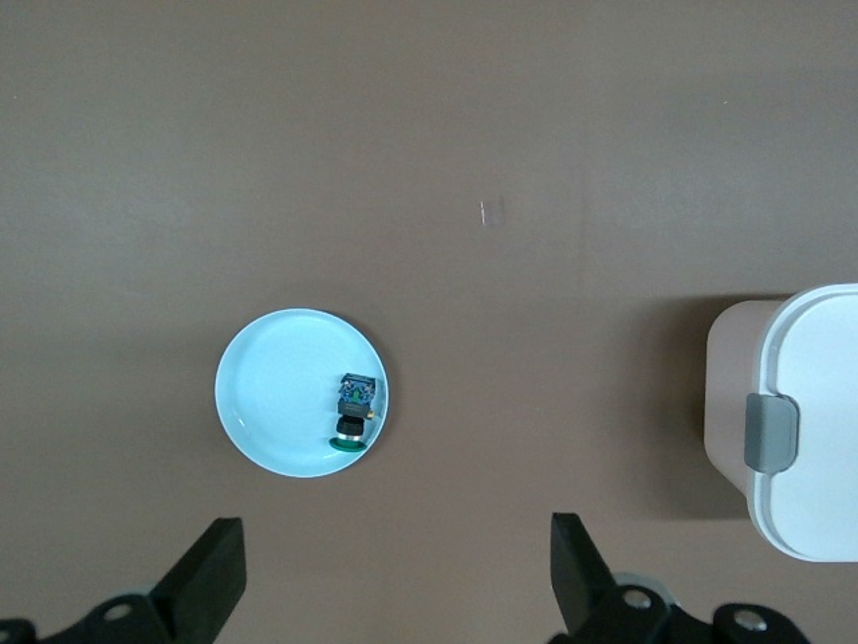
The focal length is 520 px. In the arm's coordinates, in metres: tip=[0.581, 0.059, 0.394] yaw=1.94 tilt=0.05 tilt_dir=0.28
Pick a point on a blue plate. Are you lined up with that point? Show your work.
Blue plate: pixel (282, 369)
Spot straight below the gripper: (425, 334)
Gap right in the image ~ -0.157 m
Gap up in the image ~ -0.035 m
Image right, in the arm's axes = (cos(yaw), sin(yaw)) = (cos(1.94), sin(1.94)) = (-0.361, 0.933)
Image up, in the arm's axes = (-sin(yaw), cos(yaw)) = (-0.933, -0.361)
Move = gap right * image right + gap up * image up = -0.157 * (-0.361, 0.933) + (-0.035) * (-0.933, -0.361) = (0.089, -0.134) m
Goal = tip + move = (0.581, 0.059) + (0.089, -0.134) = (0.670, -0.075) m
Distance to move = sqrt(0.089**2 + (-0.134)**2) = 0.161 m
Lined up (within 0.02 m)? 0.161 >= 0.02, so no
